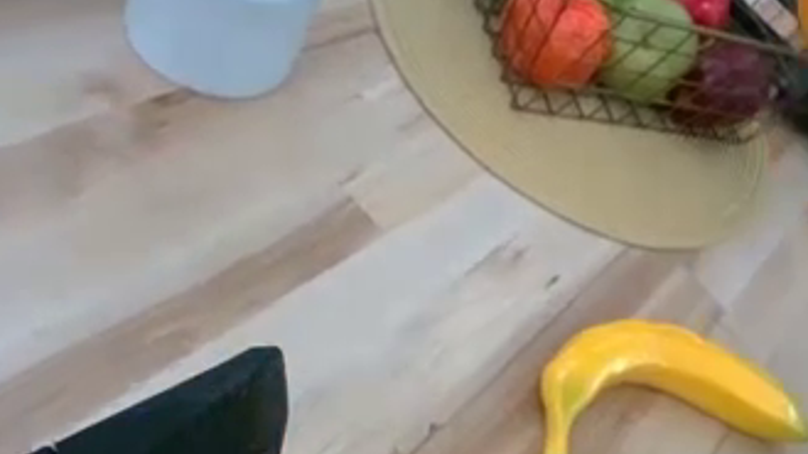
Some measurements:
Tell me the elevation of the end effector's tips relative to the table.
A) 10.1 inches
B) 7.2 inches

A

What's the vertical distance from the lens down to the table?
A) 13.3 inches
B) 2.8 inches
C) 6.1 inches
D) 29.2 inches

A

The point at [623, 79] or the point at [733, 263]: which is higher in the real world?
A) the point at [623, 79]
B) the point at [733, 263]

A

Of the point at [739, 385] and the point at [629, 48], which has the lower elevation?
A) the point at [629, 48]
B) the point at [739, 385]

B

